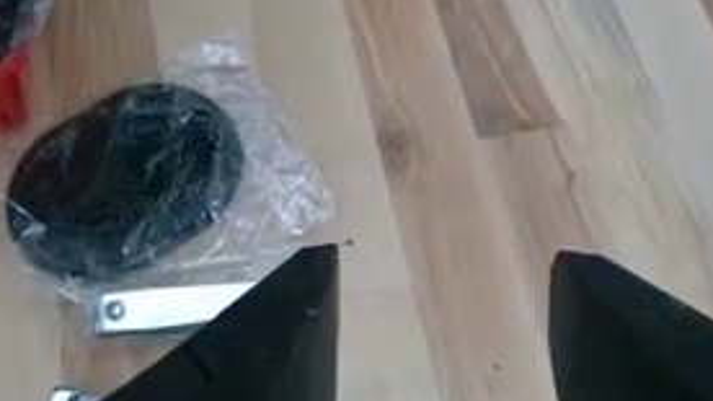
1. What depth would a depth sensor at the camera report for the point at x=166, y=205? Measure in inches. Reply in plain English.
Somewhere near 13 inches.
2. Along the viewing direction, how far away is the black round packet seen at x=133, y=182? Measure in inches. Reply in plain English.
13 inches or so.
3. What's the z-distance of the point at x=481, y=197 from the camera? Measure in inches. Reply in plain English.
14 inches.
4. Could you estimate how far the point at x=639, y=335 is from the camera? Measure in inches. Reply in plain English.
It's roughly 3 inches from the lens.
5. How far away from the viewer does the point at x=427, y=128 sit? Measure in inches. Reply in plain English.
14 inches or so.
6. What's the distance to the point at x=680, y=102 from the camera position? Measure in inches. Reply in plain English.
15 inches from the camera.
